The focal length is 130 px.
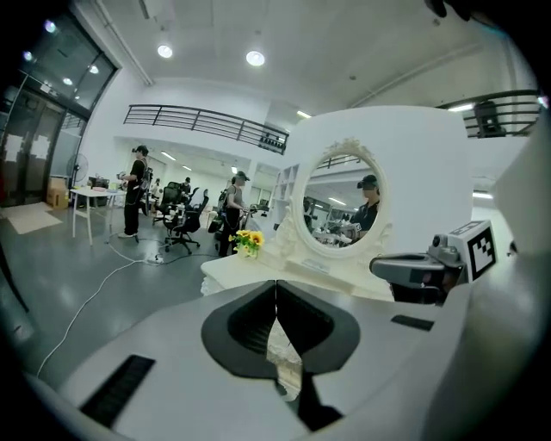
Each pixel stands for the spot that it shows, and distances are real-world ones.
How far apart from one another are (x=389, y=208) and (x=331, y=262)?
44.1 centimetres

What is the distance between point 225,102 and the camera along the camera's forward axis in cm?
341.2

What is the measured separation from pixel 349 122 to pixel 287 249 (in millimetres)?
1908

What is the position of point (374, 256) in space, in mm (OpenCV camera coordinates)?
(534, 204, 591)

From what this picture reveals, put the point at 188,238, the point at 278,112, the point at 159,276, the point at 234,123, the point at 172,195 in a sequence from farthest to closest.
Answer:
the point at 278,112 > the point at 234,123 > the point at 172,195 > the point at 188,238 > the point at 159,276

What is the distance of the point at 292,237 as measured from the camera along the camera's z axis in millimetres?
791

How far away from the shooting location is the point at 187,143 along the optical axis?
3.182 metres

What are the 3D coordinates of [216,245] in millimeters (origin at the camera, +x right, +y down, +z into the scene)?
(-1265, 571, 2637)

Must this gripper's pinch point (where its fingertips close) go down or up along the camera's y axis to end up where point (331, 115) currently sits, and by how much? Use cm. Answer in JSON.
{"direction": "up", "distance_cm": 187.4}

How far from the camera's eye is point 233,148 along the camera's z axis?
3625mm

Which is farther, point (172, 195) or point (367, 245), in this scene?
point (172, 195)

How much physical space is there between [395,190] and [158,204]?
14.559ft

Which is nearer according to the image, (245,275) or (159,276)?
(245,275)

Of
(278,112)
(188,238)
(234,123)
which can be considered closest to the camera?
(188,238)

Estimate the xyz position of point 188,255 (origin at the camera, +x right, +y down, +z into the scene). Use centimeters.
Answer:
(-144.6, 61.8, 191.0)

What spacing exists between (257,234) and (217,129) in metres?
4.302

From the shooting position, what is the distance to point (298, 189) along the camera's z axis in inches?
31.10

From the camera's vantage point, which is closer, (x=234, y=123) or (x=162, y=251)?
(x=162, y=251)

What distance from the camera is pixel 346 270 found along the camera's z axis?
634 millimetres

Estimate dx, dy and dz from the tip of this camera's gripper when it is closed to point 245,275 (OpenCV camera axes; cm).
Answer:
(-14.7, 21.4, 46.8)

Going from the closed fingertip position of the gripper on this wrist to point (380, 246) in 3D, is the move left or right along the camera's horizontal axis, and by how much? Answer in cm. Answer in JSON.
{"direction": "right", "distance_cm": 55.4}

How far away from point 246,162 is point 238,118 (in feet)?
4.991

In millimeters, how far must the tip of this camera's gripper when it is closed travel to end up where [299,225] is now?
684

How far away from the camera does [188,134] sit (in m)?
3.155

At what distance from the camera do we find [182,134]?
310.3cm

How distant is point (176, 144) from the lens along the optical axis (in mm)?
3184

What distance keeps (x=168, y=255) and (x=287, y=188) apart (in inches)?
90.77
